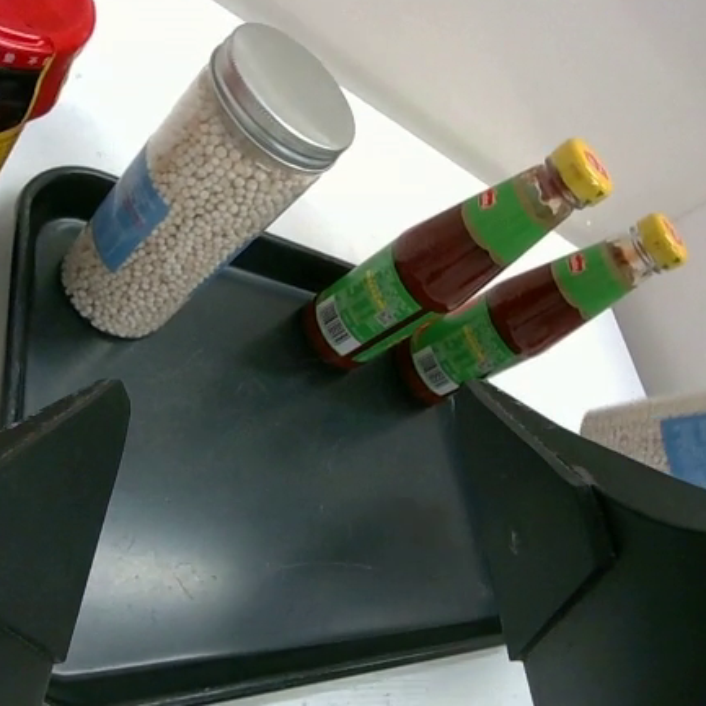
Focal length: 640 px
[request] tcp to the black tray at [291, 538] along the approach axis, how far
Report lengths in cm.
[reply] 3.8cm
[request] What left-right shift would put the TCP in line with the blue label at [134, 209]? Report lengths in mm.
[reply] Left by 65mm
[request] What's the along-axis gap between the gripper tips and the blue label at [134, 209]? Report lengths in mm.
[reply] 114mm
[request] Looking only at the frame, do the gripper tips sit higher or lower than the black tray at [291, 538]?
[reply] Higher
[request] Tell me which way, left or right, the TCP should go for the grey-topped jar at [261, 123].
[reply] Left
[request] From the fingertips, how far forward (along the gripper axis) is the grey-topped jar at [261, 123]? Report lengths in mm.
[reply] 103mm
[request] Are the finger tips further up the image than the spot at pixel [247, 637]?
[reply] Yes
